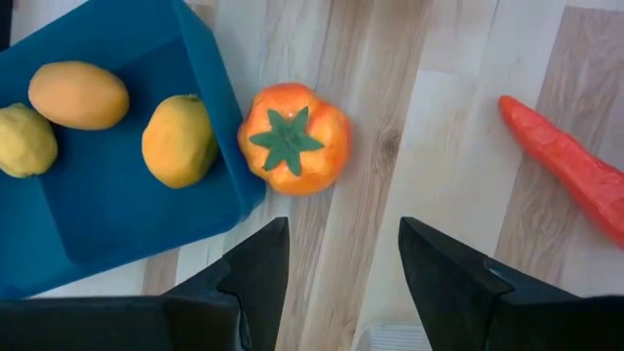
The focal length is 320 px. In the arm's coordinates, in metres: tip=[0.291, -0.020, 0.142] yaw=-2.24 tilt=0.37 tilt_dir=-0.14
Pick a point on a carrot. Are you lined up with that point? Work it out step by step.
Carrot: at (592, 179)
Spot straight below the gripper: (364, 196)
Gap right in the image ≈ 0.146 m
Gap up in the image ≈ 0.015 m
Image right, in the arm's axes = (cos(yaw), sin(yaw)) = (cos(-2.24), sin(-2.24)) = (-0.620, -0.784)
Image up, in the arm's axes = (-sin(yaw), cos(yaw)) = (0.784, -0.620)
Move = gap right × image right + gap up × image up = 0.146 × (-0.620, -0.784) + 0.015 × (0.784, -0.620) = (-0.079, -0.124) m
Target = tip + move = (0.291, -0.020) + (-0.079, -0.124) = (0.212, -0.144) m
Distance to move = √((-0.079)² + (-0.124)²) = 0.147 m
Lined up (within 0.02 m)? 0.147 ≥ 0.02, so no
